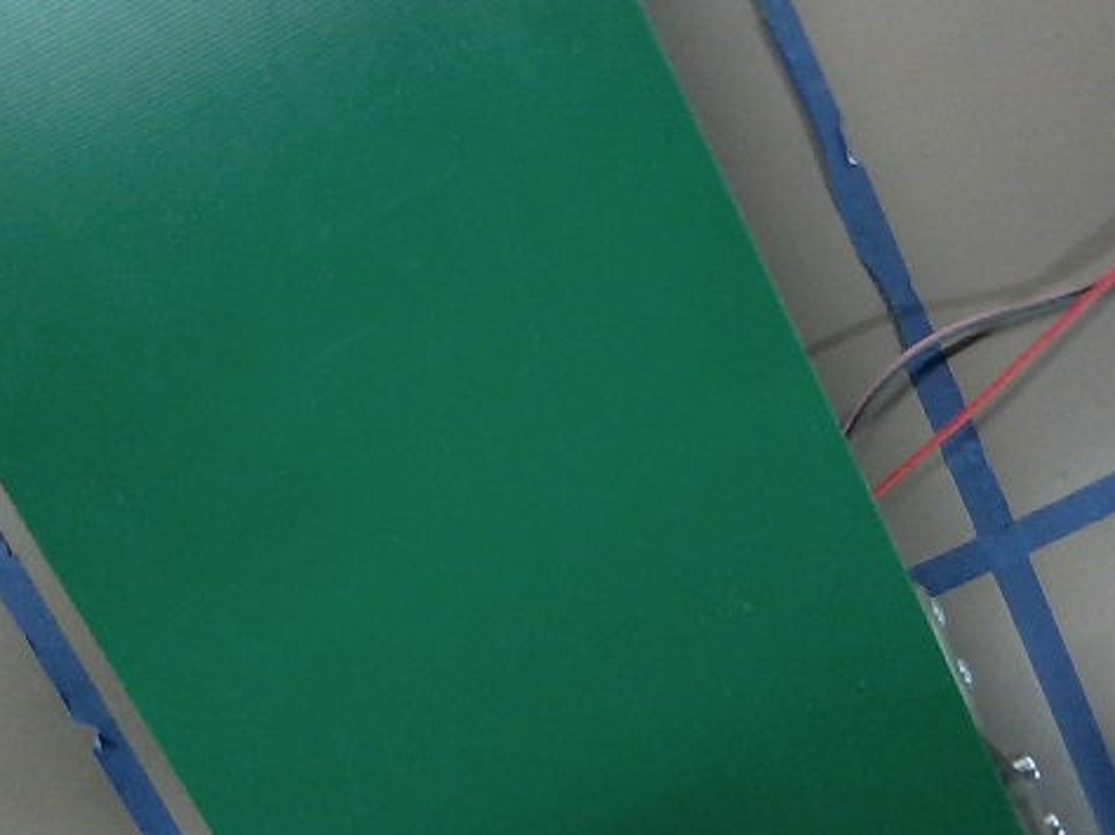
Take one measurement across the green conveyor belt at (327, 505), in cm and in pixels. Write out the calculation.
Physical size ≈ 14.6 cm
Edge pixels: (88, 619), (772, 294)
Size in pixels = √((772 − 88)² + (619 − 294)²) = 757 px
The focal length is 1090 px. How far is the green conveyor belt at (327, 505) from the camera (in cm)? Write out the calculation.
Depth = focal length × physical size / size in pixels = 1090 × 14.6 / 757 = 21.0 cm
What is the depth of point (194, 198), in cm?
20.2
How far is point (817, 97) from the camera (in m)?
0.266
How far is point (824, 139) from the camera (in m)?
0.268
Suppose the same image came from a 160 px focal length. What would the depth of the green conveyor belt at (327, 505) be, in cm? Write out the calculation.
Depth = focal length × physical size / size in pixels = 160 × 14.6 / 757 = 3.1 cm
